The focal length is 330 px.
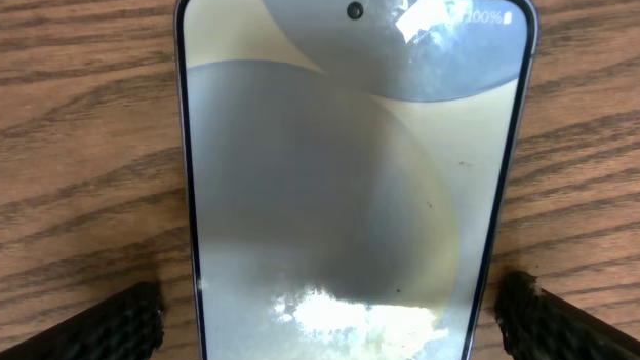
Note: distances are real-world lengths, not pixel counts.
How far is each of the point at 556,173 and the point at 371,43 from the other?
0.196ft

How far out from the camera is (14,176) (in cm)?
8.8

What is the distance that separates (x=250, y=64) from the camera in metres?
0.07

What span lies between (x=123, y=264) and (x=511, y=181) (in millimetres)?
109

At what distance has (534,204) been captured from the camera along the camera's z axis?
88 millimetres

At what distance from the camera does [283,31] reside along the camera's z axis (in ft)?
0.23

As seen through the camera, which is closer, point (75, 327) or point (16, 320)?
point (75, 327)

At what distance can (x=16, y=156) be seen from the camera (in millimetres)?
86

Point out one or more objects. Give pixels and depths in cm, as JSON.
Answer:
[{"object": "phone", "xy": [350, 172], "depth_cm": 7.9}]

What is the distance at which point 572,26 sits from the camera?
0.249 ft

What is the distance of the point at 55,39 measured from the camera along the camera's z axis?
0.256 feet

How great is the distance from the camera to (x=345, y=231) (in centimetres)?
8.4

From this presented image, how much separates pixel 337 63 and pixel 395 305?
0.209ft

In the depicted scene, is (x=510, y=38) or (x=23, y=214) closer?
(x=510, y=38)

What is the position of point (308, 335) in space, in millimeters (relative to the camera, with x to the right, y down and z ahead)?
(-3, 43, 92)

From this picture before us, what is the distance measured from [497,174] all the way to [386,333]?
0.05 metres

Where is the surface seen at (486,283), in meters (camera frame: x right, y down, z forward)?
(0.048, 0.030, 0.095)
